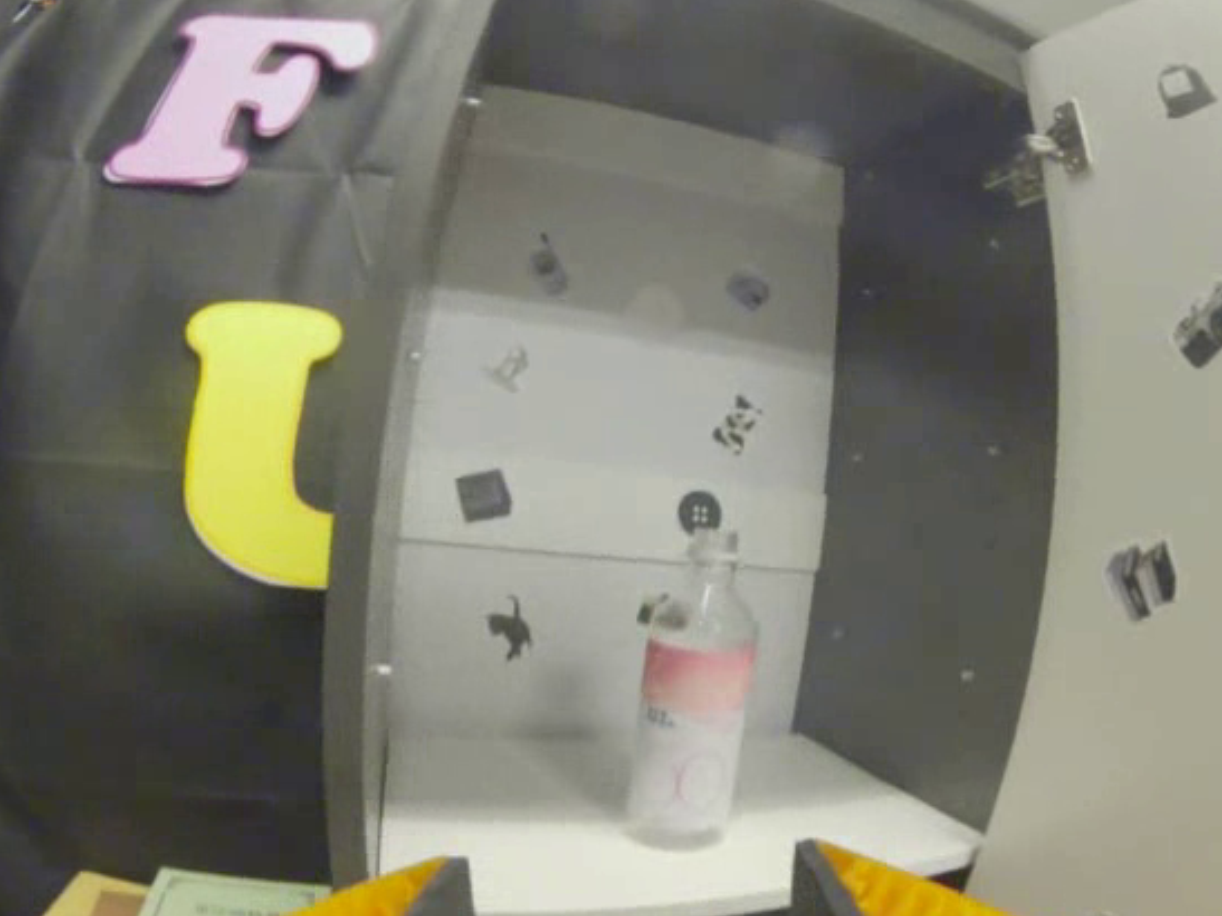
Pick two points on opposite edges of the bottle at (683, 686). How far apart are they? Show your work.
Physical size ≈ 6.1 cm
Edge pixels: (641, 681), (750, 695)
Size in pixels = sqrt((750 - 641)^2 + (695 - 681)^2) = 110 px
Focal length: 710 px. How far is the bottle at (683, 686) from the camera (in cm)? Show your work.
Depth = focal length * physical size / size in pixels = 710 * 6.1 / 110 = 39.4 cm
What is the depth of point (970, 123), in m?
0.437
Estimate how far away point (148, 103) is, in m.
0.615
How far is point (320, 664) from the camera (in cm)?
65.5
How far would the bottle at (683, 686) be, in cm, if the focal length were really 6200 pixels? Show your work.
Depth = focal length * physical size / size in pixels = 6200 * 6.1 / 110 = 343.8 cm
